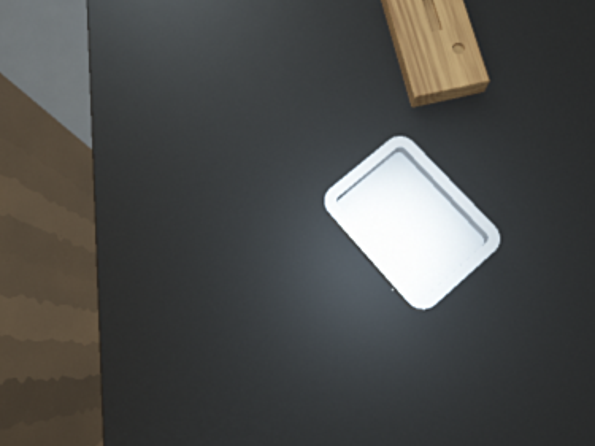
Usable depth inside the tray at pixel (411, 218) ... 1.1 centimeters
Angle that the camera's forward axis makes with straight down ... 14 deg
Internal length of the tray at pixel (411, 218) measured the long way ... 7.6 centimeters
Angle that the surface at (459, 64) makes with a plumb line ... 90 deg
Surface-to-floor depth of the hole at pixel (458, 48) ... 0.3 centimeters
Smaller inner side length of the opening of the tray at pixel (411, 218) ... 5.4 centimeters
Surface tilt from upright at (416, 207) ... 90 deg
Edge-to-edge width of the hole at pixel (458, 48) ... 0.8 centimeters
